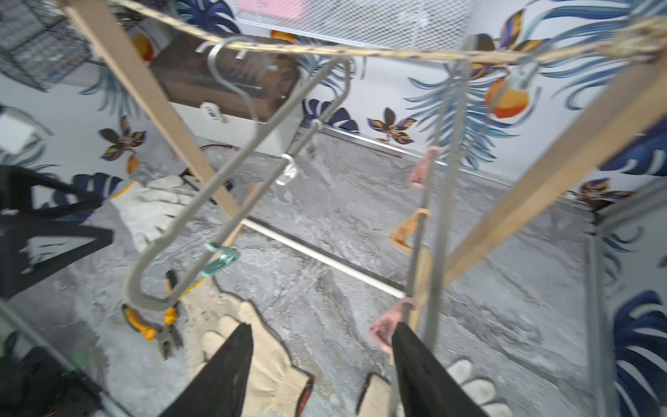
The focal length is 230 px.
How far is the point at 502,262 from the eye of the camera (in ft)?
1.623

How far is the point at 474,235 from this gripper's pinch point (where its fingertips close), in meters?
0.191

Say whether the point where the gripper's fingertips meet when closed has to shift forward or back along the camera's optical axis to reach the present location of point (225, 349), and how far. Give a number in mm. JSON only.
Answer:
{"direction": "back", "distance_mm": 17}

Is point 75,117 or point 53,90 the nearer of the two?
point 53,90

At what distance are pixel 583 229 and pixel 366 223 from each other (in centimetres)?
48.0

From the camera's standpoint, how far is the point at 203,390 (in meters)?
0.063

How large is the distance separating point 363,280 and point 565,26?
0.511 m

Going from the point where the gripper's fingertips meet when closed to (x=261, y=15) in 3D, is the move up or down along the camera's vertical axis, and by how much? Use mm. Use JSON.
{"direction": "up", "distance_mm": 357}

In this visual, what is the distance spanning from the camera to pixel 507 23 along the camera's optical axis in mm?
379

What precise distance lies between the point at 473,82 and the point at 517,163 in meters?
0.229

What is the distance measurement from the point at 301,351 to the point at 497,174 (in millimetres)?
616

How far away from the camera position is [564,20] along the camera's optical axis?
13.70 inches

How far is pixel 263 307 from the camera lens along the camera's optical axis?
1.582 feet

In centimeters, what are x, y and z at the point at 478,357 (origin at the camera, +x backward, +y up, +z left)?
(-41.9, -25.7, -28.0)

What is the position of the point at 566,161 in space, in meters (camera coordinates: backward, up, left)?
(-0.119, 0.020, -0.125)

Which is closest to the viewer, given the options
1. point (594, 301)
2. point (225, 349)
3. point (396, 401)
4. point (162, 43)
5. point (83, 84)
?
point (225, 349)

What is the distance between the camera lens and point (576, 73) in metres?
0.386

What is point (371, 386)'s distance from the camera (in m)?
0.401

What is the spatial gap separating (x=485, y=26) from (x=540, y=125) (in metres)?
0.225

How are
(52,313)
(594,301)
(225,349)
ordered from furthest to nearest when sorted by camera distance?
1. (52,313)
2. (594,301)
3. (225,349)

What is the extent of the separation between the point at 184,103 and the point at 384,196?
0.557 metres

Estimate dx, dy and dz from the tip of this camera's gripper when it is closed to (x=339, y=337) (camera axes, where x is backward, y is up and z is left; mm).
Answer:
(-353, -189, -31)

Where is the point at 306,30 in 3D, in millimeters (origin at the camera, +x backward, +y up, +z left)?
(-395, 274, 29)

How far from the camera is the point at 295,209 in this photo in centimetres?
58.6

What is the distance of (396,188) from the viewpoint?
0.597 m

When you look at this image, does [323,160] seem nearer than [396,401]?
No

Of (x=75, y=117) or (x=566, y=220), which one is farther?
(x=75, y=117)
